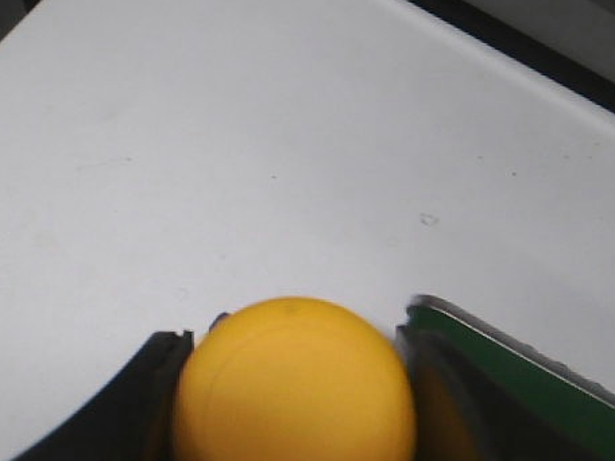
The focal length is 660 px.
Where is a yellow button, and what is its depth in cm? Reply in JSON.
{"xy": [294, 421], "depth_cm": 9.9}
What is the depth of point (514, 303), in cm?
31.7
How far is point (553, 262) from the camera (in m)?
0.328
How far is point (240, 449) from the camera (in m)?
0.098
